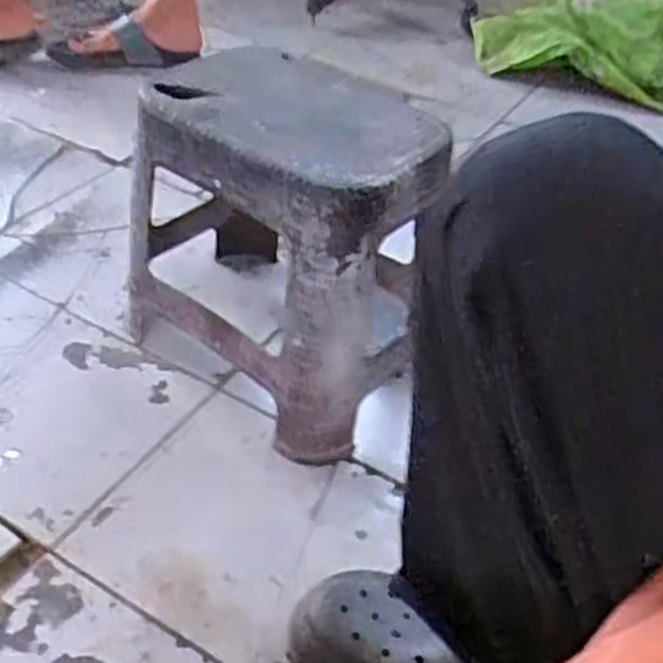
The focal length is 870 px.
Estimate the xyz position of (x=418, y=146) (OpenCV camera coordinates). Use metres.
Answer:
(0.077, -0.165, 0.770)

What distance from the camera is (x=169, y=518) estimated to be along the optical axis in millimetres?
802

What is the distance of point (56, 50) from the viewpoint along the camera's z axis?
1.491 metres

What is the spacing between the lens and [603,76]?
160.2 centimetres

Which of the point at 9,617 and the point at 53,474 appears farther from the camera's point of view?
the point at 53,474

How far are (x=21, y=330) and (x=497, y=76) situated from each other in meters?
1.033

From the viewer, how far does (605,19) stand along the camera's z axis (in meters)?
1.616

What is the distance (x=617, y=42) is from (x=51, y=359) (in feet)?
3.961

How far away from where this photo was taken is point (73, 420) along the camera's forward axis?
0.882 m

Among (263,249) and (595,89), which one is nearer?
(263,249)

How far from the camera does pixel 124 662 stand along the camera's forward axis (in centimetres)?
69.9

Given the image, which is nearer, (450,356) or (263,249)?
(450,356)

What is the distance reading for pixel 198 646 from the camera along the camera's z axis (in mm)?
715

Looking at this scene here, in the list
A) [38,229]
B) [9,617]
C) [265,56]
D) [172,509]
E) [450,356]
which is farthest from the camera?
[38,229]

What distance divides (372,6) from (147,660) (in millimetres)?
1391

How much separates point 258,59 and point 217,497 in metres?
0.451

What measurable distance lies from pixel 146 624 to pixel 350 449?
0.864 feet

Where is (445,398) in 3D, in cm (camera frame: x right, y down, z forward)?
(6.4, 3.8, 49.2)

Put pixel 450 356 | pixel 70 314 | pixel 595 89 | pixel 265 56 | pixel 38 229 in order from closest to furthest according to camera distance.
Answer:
pixel 450 356, pixel 265 56, pixel 70 314, pixel 38 229, pixel 595 89

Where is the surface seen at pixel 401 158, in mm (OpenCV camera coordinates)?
(61, -152, 760)

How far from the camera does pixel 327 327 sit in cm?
79.3

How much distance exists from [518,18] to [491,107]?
8.47 inches

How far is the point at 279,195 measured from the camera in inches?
29.38
